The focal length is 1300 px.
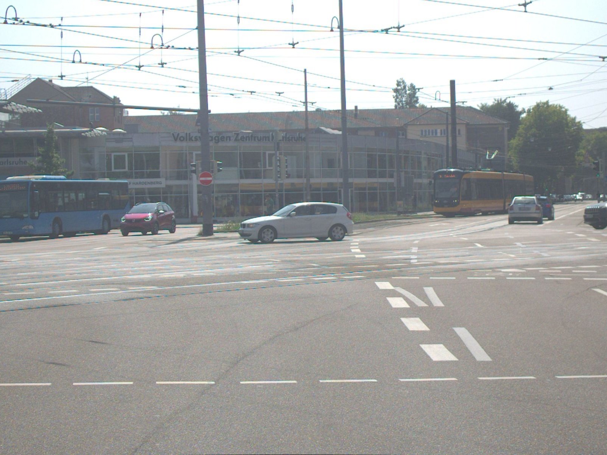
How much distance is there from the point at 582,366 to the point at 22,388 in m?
5.25

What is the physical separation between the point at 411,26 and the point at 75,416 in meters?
23.3

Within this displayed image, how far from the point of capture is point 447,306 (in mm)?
18664

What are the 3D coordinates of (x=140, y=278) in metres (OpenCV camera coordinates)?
(-3.15, 0.98, 25.04)

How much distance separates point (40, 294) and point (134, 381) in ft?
33.6

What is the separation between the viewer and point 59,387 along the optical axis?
10.9 metres

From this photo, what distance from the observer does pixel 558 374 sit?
11830 millimetres

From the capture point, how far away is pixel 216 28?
182 ft

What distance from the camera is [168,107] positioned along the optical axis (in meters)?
55.9

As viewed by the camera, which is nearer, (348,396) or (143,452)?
(143,452)

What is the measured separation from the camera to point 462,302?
1932 cm

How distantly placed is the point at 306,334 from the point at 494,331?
2258 mm

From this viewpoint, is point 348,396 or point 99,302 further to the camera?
point 99,302

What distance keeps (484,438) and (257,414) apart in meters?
1.79

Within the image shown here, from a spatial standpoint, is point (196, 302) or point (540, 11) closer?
point (196, 302)

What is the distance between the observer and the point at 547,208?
6781 cm

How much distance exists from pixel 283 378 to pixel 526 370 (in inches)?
93.1

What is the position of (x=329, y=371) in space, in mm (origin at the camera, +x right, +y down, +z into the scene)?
(244, 1323, 12009)

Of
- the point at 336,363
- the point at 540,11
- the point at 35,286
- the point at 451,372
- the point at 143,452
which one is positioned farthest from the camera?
the point at 540,11

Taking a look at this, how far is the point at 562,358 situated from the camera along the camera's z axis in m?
13.1

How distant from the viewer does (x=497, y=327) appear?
16.0 m

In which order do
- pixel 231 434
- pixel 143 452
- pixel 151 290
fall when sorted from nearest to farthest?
pixel 143 452
pixel 231 434
pixel 151 290

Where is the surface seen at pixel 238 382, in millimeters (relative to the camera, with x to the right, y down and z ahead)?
(-556, 1322, 11188)
